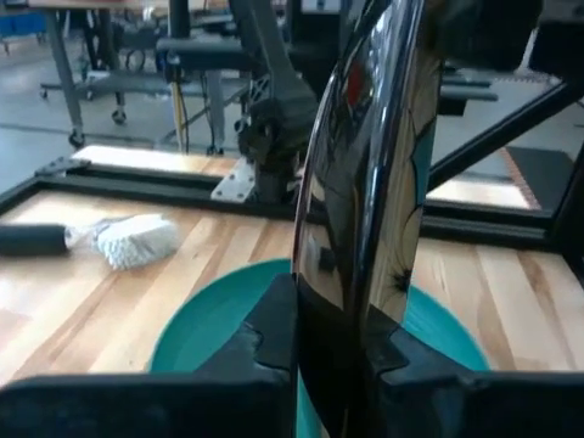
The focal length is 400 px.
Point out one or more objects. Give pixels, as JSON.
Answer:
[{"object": "glass plate", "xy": [361, 183]}]

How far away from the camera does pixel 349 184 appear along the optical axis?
0.280 ft

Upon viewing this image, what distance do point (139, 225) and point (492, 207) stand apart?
1.502 ft

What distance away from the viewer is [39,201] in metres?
0.554

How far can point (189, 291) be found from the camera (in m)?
0.406

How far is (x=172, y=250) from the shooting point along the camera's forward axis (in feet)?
1.519

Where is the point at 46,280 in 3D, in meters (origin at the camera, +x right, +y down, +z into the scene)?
(-0.266, 0.067, 0.412)

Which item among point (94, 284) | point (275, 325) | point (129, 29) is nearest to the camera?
point (275, 325)

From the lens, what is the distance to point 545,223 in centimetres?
52.1

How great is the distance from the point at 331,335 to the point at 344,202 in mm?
28

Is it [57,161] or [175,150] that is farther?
[175,150]

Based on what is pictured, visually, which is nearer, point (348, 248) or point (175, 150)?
point (348, 248)

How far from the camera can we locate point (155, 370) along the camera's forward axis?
0.288 metres

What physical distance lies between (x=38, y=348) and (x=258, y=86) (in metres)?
0.356

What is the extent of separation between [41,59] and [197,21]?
5168mm

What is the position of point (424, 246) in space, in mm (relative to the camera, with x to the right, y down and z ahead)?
(162, 34, 492)

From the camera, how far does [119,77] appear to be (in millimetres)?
3266

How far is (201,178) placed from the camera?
0.598 meters
